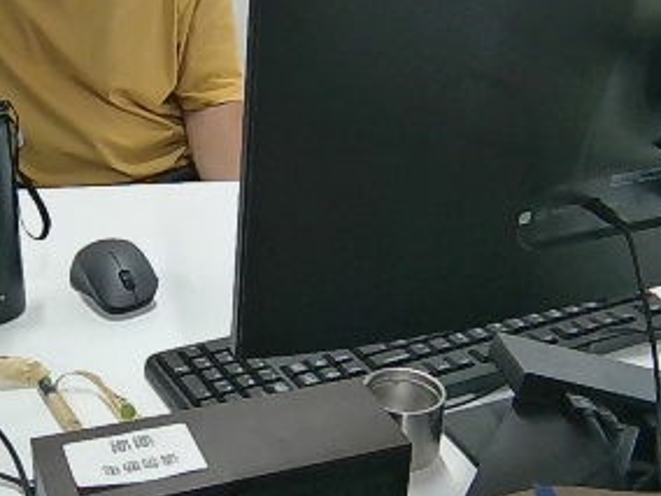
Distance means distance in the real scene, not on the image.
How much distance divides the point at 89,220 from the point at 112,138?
0.42 meters

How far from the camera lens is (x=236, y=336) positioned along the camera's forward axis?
626 millimetres

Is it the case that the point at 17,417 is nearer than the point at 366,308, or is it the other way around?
the point at 366,308

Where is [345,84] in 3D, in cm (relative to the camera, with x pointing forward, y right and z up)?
(56.7, 0.7, 8.5)

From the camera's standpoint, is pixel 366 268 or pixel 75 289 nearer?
pixel 366 268

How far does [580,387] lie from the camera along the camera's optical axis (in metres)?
0.77

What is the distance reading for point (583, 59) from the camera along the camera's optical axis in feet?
2.04

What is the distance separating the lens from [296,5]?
1.755 feet

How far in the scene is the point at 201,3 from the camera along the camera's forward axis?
4.826 ft

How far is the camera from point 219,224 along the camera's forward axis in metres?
1.11

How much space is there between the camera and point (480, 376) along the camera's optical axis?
84.9 centimetres

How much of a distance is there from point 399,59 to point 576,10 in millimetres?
104

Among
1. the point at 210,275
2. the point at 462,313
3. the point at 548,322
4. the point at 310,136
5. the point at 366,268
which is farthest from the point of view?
the point at 210,275

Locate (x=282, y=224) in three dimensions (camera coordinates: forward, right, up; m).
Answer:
(0.593, -0.026, 0.013)

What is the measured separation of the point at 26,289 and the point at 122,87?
57.0 cm

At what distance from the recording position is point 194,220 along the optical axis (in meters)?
1.12

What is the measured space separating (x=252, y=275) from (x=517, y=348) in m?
0.26

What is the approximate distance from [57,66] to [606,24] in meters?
0.99

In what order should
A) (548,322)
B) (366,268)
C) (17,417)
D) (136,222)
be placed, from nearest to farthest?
(366,268) < (17,417) < (548,322) < (136,222)

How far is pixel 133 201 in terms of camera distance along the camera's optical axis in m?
1.16

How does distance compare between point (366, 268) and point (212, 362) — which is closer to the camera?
point (366, 268)

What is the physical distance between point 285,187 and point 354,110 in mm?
55

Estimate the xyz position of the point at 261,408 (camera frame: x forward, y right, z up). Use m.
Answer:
(0.702, -0.045, -0.105)
